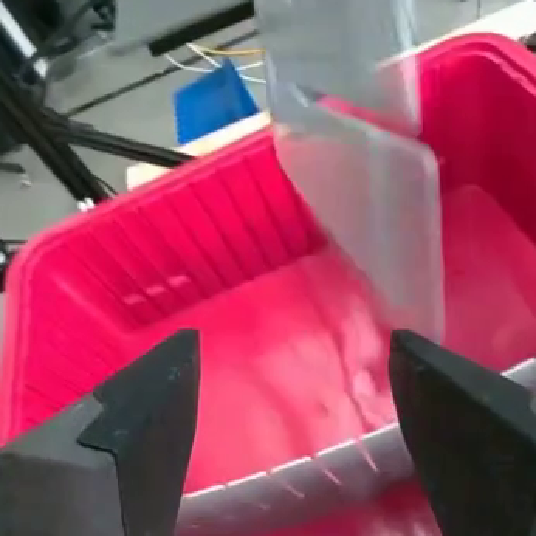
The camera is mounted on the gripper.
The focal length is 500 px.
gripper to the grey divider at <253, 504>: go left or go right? Left, judging by the image.
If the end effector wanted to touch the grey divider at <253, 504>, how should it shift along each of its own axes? It's 1.0cm left, 24.7cm down and 19.3cm forward in the gripper's frame.
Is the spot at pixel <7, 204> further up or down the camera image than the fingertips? In the camera image, the spot at pixel <7, 204> appears further up.
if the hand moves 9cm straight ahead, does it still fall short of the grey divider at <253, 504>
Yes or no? Yes
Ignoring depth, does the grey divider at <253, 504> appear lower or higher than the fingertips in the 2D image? In the 2D image, the grey divider at <253, 504> appears lower than the fingertips.
